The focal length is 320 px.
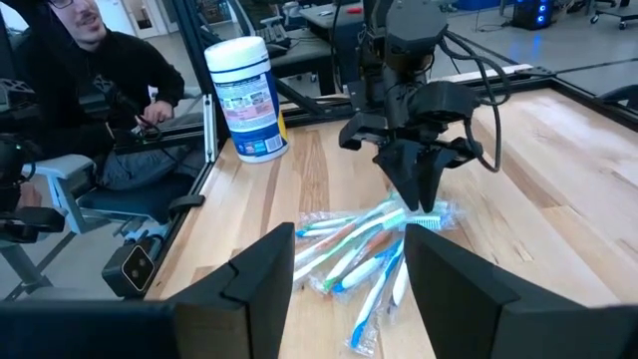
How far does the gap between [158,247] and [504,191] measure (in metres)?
0.49

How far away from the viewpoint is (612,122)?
1.805ft

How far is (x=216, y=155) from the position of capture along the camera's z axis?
69.5 centimetres

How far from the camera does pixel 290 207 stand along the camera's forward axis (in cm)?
49.8

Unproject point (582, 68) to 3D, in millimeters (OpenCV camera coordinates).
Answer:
(2597, -1120, 3164)

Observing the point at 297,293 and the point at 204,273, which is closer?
the point at 297,293

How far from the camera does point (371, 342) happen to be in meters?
0.30

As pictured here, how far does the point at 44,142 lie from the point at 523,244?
1322mm

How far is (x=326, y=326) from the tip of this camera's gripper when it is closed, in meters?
0.25

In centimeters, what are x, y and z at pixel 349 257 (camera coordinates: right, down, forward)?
(3.3, 8.5, 36.3)

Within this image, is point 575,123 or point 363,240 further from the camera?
point 575,123

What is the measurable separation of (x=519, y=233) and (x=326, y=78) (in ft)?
2.98

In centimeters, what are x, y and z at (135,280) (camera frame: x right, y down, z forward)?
(-22.0, 11.8, 38.2)

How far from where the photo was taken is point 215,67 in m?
0.55

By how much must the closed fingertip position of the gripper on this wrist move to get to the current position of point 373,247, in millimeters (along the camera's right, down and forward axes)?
(53, 60, 274)

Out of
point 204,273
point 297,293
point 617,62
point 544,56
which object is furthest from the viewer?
point 544,56

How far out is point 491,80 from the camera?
2.479 feet

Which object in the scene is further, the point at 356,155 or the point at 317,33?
the point at 317,33

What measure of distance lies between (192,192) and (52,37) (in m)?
0.40

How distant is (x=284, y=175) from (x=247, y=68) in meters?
0.19

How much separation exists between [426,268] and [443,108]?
291 mm

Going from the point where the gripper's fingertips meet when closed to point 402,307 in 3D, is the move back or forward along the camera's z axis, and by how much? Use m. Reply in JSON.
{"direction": "forward", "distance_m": 0.217}

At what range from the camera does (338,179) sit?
1.773 ft

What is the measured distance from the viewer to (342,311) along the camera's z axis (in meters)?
0.33

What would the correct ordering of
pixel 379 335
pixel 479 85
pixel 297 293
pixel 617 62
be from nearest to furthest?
pixel 379 335 → pixel 297 293 → pixel 479 85 → pixel 617 62

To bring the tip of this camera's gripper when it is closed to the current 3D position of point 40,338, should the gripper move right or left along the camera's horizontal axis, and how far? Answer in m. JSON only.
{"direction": "left", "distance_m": 0.041}

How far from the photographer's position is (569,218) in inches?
15.17
